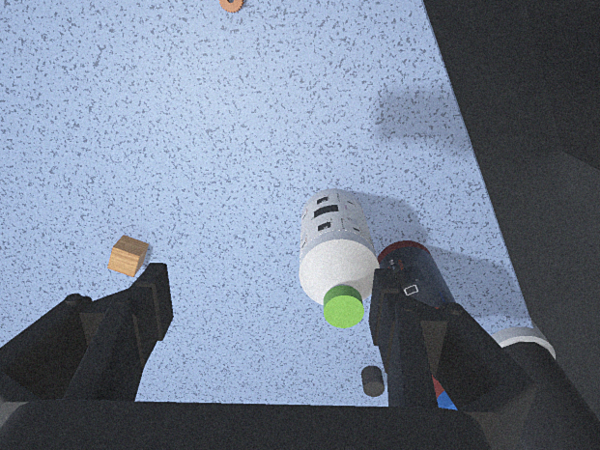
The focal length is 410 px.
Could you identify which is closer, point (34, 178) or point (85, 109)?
point (85, 109)

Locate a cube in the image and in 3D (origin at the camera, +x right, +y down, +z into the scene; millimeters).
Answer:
(128, 256), at (-185, 34, 448)

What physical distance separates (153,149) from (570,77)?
0.882 m

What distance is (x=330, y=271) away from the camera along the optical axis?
32.3cm

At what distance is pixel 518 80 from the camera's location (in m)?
0.987

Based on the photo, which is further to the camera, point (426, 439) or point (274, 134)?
point (274, 134)

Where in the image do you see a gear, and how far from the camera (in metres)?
(235,4), 0.357 metres

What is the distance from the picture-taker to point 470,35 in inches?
37.28

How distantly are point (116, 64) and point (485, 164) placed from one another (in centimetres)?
95.2

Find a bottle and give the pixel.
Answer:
(336, 256)

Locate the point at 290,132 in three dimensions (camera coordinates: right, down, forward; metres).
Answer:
(-0.010, -0.092, 0.415)

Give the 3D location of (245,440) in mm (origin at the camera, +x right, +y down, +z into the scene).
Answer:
(-10, 41, 78)

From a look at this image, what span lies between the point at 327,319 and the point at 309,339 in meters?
0.235

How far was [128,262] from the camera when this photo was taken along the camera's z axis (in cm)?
45.1

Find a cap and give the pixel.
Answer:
[372, 380]

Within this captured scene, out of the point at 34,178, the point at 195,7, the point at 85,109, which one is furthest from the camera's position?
the point at 34,178

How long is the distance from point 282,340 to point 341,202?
0.724 ft

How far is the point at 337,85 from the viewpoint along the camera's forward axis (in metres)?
0.395

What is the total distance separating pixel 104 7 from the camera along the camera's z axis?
37.0 centimetres

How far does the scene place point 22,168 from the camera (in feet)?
1.437

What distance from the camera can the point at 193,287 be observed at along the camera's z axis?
0.499 m
